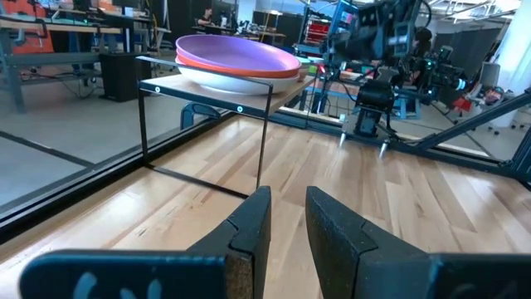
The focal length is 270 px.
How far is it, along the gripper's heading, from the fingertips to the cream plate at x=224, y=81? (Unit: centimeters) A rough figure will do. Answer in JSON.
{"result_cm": 26}
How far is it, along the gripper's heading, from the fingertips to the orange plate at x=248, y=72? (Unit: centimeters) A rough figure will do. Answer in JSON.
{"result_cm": 27}
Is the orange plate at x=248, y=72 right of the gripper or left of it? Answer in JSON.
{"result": "left"}
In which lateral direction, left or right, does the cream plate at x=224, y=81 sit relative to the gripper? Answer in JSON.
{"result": "left"}
